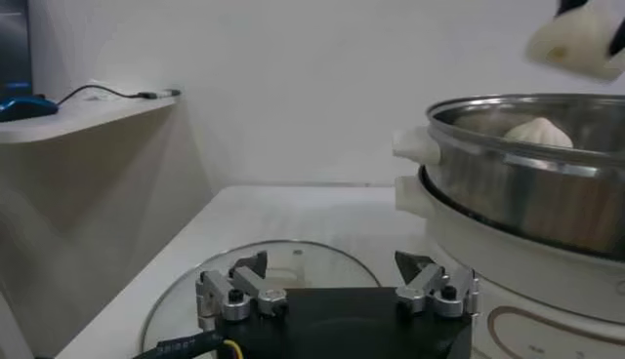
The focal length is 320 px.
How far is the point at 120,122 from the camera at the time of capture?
747 millimetres

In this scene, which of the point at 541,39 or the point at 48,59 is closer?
the point at 541,39

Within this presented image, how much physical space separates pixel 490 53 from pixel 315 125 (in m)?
0.359

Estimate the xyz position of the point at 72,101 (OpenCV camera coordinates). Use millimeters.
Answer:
(-479, -159, 626)

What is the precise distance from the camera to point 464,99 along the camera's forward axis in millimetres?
419

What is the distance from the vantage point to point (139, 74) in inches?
27.89

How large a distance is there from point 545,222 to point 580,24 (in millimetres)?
171

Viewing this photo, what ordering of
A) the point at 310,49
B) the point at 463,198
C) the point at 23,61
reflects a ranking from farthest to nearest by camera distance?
1. the point at 23,61
2. the point at 310,49
3. the point at 463,198

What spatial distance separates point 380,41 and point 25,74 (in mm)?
761

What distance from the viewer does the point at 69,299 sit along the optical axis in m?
0.969

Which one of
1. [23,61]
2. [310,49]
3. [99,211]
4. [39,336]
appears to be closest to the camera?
[310,49]

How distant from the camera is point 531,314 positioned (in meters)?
0.260

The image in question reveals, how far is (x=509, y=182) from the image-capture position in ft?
0.788

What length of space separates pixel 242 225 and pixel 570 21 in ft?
1.686

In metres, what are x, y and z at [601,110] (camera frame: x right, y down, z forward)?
(0.351, -0.088, 0.391)

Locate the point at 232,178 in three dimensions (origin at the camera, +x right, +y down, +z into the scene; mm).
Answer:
(-197, -11, 764)

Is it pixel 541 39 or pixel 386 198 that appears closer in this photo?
pixel 541 39

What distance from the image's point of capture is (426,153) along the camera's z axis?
31.2 cm

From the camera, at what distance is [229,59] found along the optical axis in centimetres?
66.9

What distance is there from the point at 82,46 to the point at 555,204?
0.896 m

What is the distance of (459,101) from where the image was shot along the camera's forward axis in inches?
16.38

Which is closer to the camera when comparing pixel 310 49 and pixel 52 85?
pixel 310 49

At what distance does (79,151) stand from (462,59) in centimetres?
89.4
